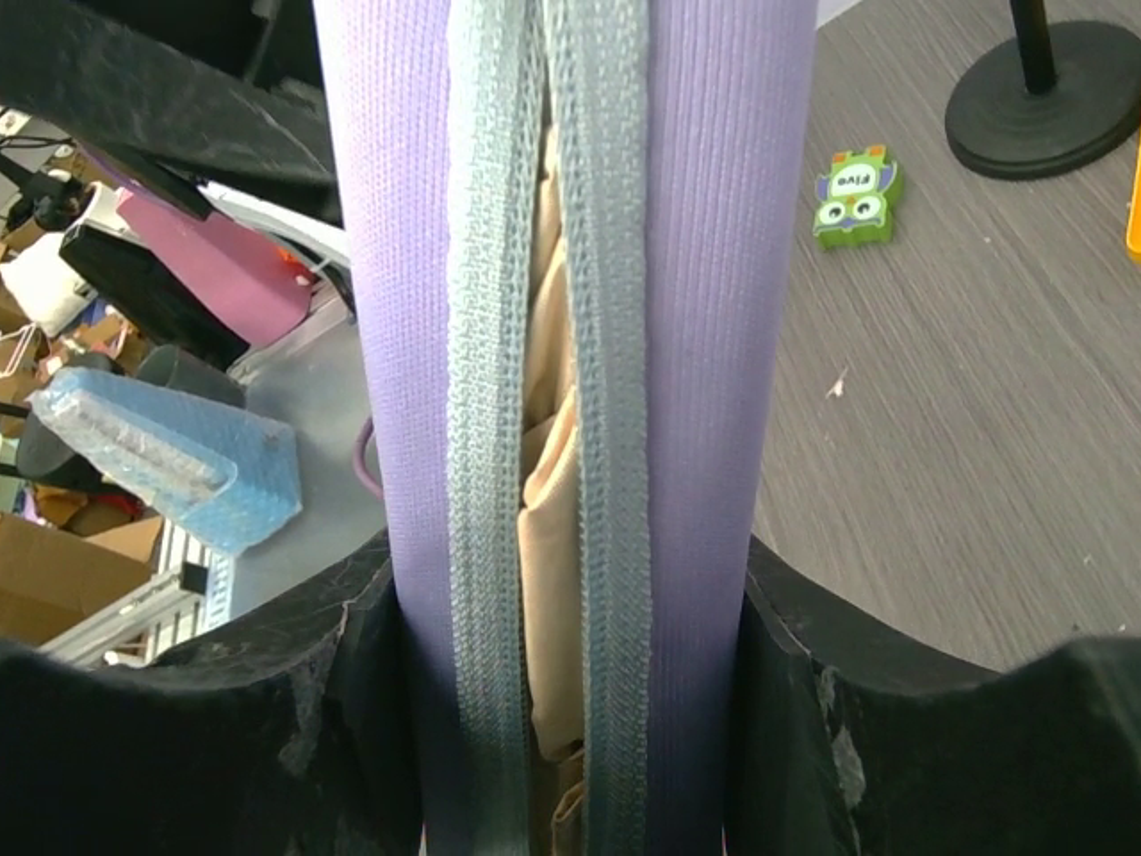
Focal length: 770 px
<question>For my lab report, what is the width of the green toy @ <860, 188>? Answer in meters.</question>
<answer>0.052 m</answer>
